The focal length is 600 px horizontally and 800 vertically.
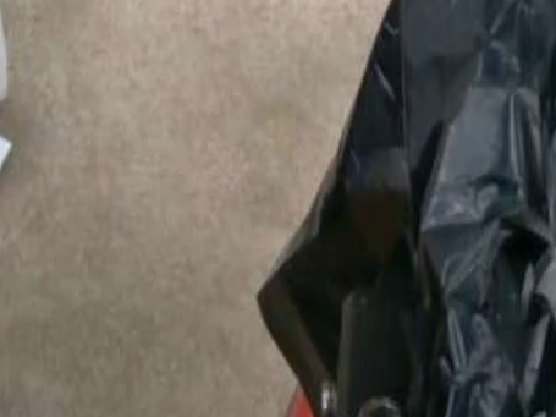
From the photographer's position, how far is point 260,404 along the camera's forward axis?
51.2 centimetres

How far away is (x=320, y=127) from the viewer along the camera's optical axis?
2.161ft

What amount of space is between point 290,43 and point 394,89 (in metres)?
0.604

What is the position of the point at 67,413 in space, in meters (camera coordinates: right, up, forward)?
(-0.158, -0.119, 0.481)

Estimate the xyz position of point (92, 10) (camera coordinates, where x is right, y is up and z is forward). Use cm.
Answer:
(-18.2, 14.8, 65.9)

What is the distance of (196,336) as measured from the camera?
0.529 m

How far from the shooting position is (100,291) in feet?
1.739

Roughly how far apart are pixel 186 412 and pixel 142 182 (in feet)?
0.565

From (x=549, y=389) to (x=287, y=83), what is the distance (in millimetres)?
598

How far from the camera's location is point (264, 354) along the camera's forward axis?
533 millimetres

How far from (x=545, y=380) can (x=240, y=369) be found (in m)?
0.445

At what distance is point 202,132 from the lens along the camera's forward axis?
0.622 m

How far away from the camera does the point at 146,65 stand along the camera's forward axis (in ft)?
2.112

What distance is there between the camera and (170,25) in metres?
0.673

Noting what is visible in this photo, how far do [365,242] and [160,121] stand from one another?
0.525 meters

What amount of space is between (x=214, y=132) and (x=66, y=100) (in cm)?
13.4

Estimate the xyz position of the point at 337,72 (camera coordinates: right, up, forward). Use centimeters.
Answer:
(7.1, 11.7, 70.0)

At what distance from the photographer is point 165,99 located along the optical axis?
0.631 m
